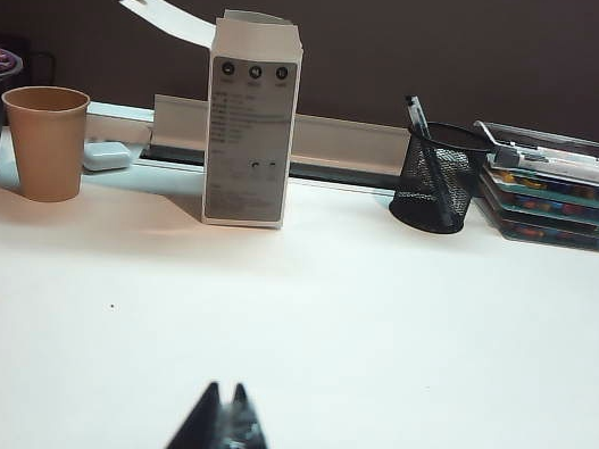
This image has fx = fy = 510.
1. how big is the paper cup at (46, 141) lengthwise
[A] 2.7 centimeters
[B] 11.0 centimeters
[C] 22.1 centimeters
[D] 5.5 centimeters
[B] 11.0 centimeters
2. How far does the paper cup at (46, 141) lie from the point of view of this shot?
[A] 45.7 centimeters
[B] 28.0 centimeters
[A] 45.7 centimeters
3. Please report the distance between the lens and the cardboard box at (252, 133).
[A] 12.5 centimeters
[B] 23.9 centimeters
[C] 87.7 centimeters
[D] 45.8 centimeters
[D] 45.8 centimeters
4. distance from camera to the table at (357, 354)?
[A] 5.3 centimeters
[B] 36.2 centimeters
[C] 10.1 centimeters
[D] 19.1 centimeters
[B] 36.2 centimeters
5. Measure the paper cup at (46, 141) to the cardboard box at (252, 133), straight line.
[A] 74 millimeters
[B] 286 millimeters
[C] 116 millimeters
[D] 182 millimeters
[D] 182 millimeters
